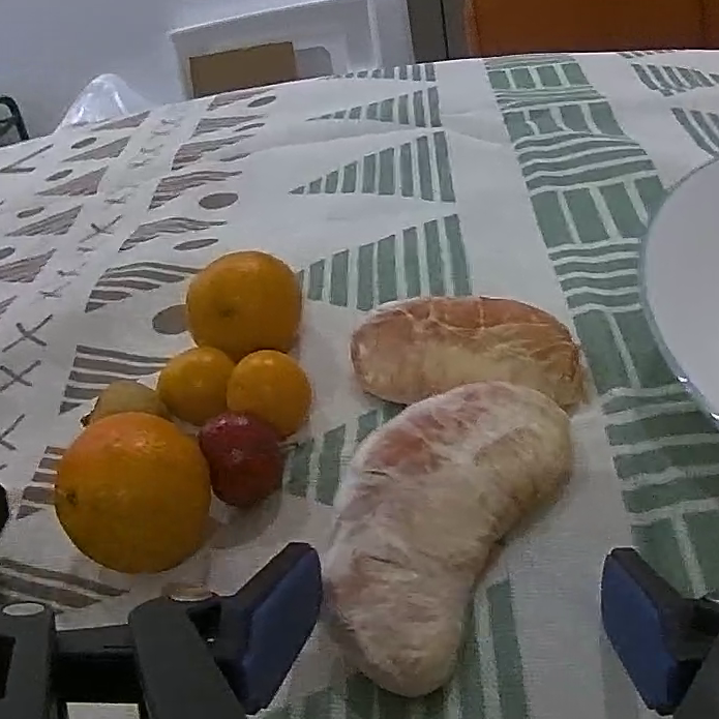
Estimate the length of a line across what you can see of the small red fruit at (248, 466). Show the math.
True size ≈ 2.5 cm
Opposite edges: (230, 411), (260, 503)
Size in pixels = √((260 - 230)² + (503 - 411)²) = 97 px
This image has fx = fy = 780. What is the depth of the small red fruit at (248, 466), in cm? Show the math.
Distance from the camera = focal length · true size / size in pixels = 780 · 2.5 / 97 = 20.1 cm
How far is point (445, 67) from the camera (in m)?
0.452
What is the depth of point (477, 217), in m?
0.297
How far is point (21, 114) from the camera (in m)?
1.618
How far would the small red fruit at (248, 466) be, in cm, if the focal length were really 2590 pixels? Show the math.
Distance from the camera = focal length · true size / size in pixels = 2590 · 2.5 / 97 = 66.8 cm
